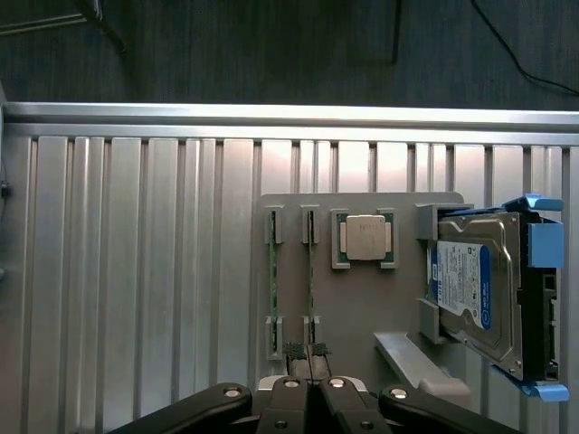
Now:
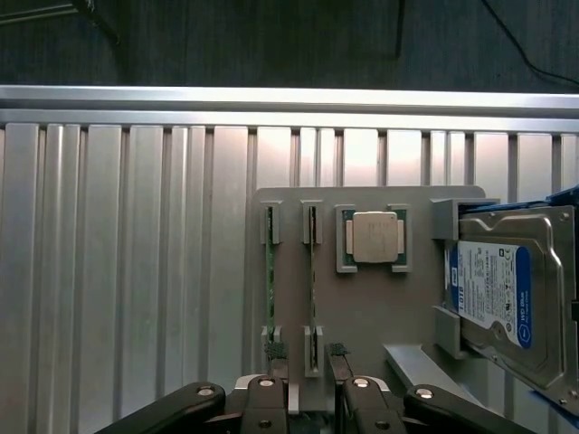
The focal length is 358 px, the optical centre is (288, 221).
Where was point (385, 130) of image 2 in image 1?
[375, 142]
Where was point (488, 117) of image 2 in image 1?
[466, 131]
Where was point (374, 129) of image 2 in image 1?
[365, 142]
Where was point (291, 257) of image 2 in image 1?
[292, 255]
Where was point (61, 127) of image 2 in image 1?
[87, 139]
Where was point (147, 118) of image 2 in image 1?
[163, 132]
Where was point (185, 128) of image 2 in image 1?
[197, 141]
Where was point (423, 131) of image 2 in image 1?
[409, 143]
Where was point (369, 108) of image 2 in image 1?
[361, 123]
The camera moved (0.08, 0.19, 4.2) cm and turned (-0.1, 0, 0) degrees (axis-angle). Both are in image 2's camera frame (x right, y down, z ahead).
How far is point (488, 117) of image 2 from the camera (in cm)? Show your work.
Match in image 1: (466, 131)
Lens distortion: small
With the camera's turn undone = (466, 131) rotated by (0.1, 0, 0) degrees = (466, 130)
Parallax in x = 466 − 488 = -22 px
Pixels from centre = 466 − 288 = 178 px
Depth = (focal length × move right − pixels from centre × move ahead) ÷ parallax = (358 × 0.08 − 178 × 4.2) ÷ (-22) = (28.64 − 747.6) ÷ (-22) = -718.96 ÷ (-22) = 32.7 cm
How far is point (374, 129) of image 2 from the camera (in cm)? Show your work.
Match in image 1: (365, 142)
Lens distortion: small
With the camera's turn undone = (365, 142) rotated by (0.1, 0, 0) degrees = (365, 141)
Parallax in y = 141 − 129 = 12 px
Pixels from centre = 141 − 221 = -80 px
Depth = (focal length × move down − pixels from centre × move ahead) ÷ parallax = (358 × 0.19 − (-80) × 4.2) ÷ 12 = (68.02 − (-336)) ÷ 12 = 404.02 ÷ 12 = 33.7 cm
